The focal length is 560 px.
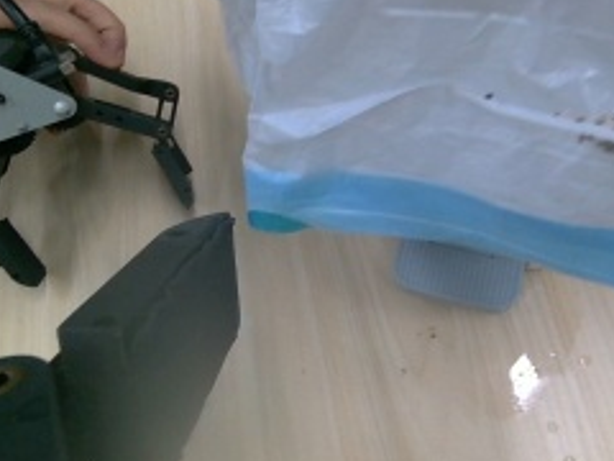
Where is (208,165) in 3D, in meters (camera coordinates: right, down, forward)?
(-0.062, -0.042, 0.371)

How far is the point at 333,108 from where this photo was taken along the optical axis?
14.7 centimetres

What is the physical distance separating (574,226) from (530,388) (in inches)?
7.07

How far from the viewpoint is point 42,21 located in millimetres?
299

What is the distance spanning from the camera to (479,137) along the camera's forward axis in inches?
5.31

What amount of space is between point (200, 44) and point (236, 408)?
253 millimetres

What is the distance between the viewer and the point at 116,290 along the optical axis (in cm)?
7.7

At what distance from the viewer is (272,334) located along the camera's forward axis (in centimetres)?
32.0

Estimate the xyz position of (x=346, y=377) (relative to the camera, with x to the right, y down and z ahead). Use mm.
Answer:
(22, 79, 303)

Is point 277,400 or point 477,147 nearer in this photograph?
point 477,147

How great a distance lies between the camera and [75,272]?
1.173ft

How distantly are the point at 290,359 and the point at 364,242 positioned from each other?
79 mm

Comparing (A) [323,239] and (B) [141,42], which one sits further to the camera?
(B) [141,42]

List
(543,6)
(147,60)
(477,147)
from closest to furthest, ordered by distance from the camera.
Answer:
(543,6) < (477,147) < (147,60)

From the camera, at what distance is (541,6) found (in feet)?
0.352

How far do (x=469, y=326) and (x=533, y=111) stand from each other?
0.201m

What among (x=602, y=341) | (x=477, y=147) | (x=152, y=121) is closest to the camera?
(x=477, y=147)

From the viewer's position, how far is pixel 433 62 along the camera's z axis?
0.422ft

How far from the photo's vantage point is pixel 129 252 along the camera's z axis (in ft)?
1.168

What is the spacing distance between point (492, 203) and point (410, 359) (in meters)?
0.174

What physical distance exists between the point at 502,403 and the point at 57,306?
0.259 meters

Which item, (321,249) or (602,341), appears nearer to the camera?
(602,341)

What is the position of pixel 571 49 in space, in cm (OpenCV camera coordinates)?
(5.6, -3.8, 10.9)
